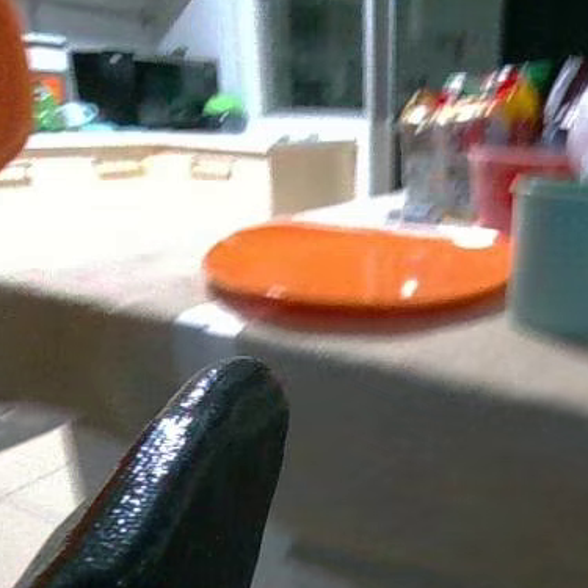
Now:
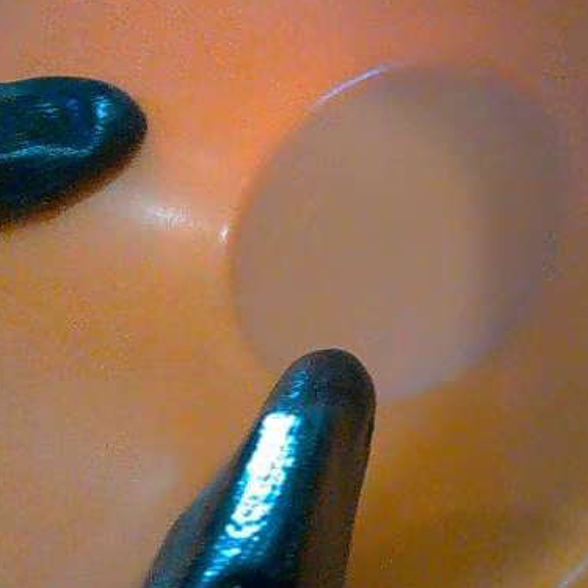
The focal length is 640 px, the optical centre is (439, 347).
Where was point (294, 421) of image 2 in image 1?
moved
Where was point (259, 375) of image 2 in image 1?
out of view
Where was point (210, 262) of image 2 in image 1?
out of view
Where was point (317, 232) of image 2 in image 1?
out of view
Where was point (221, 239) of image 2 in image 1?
out of view
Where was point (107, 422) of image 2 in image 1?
out of view
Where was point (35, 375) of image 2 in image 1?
out of view
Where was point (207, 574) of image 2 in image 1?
on the gripper
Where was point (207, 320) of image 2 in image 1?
out of view
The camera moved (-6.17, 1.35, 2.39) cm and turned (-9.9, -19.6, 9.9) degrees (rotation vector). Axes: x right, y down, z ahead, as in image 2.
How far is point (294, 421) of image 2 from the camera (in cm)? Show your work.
Same point in image 1: it moved, so can't triangulate
Depth ≈ 7.4 cm
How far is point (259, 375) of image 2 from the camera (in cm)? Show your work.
Same point in image 1: out of view, so can't triangulate
Depth ≈ 15.8 cm
